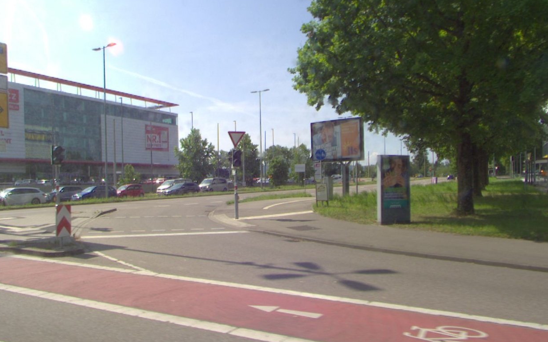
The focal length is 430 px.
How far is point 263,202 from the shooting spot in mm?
29748

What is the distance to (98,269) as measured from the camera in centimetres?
803

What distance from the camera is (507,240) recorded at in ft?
39.9

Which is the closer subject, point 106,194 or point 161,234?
point 161,234

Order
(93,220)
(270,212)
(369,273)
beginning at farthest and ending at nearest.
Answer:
(270,212)
(93,220)
(369,273)

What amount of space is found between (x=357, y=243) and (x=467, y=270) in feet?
11.2

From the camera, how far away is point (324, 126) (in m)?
31.7

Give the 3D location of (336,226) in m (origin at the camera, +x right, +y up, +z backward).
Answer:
(2.17, -1.91, -15.75)

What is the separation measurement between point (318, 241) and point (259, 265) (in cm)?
429

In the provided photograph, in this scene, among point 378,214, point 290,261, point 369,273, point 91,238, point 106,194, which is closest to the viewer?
point 369,273

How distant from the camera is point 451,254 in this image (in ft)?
33.5

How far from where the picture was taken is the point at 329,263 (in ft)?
30.8

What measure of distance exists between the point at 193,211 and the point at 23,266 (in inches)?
640

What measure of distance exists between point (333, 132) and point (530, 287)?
2435 centimetres

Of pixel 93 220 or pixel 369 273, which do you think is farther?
pixel 93 220

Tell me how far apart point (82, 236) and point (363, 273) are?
9.15m

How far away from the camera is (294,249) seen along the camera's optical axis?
11.2m

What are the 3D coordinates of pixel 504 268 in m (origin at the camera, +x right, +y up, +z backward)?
(4.49, -1.87, -9.04)

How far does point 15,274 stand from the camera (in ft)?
24.4

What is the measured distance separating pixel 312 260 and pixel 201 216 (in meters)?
13.0

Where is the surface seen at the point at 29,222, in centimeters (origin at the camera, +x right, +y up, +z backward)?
(-1029, -206, -1720)

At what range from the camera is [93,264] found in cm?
850

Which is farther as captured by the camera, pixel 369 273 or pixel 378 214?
pixel 378 214
